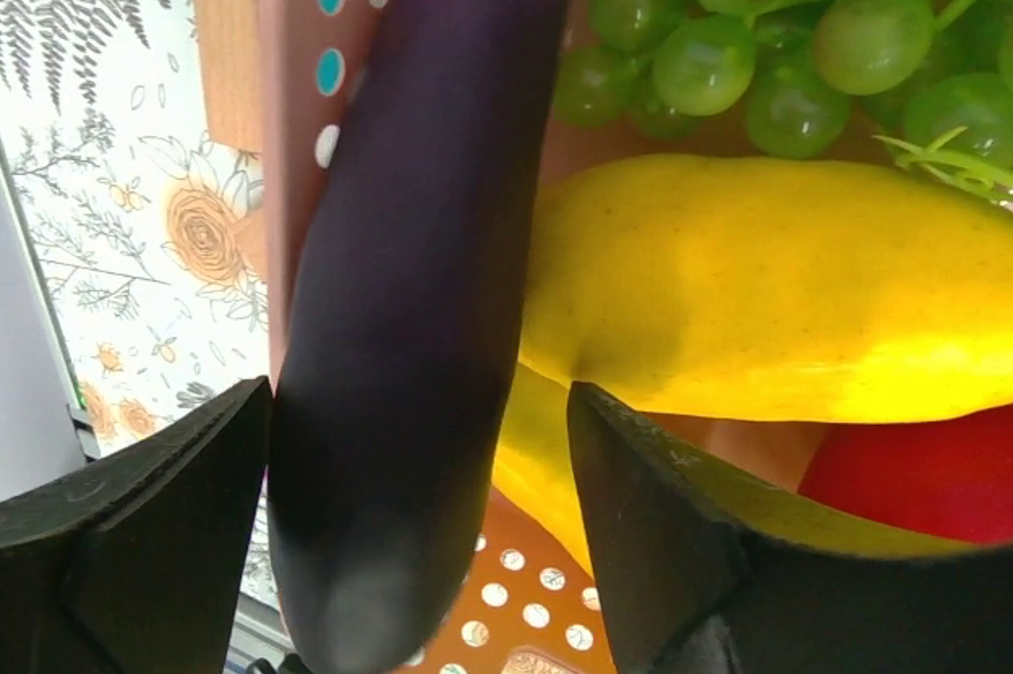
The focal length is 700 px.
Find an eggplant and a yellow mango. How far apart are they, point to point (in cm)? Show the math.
Eggplant: pixel (402, 334), depth ~ 12.2 cm
Yellow mango: pixel (760, 289), depth ~ 12.4 cm
Offset across the image ~ 6.4 cm
Depth offset = 12.4 - 12.2 = 0.2 cm
Straight-line distance = sqrt(offset across the image**2 + depth offset**2) = sqrt(6.4**2 + 0.2**2) = 6.4 cm
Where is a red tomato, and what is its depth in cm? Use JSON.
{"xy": [994, 475], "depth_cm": 12.3}
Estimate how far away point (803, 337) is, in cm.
12.2
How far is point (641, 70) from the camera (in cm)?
14.5
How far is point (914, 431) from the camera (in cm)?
13.3
